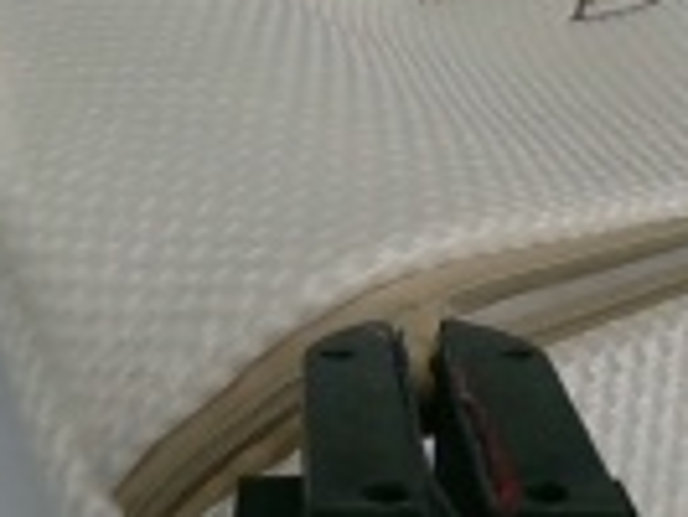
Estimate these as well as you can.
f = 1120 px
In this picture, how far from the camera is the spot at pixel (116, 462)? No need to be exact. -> It's 14 cm away.
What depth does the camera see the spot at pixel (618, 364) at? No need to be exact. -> Looks like 17 cm.
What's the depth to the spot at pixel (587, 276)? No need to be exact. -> Close to 19 cm.
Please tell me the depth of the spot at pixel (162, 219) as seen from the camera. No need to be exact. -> 17 cm.
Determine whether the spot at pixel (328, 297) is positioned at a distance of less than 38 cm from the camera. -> yes
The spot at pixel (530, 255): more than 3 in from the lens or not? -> yes
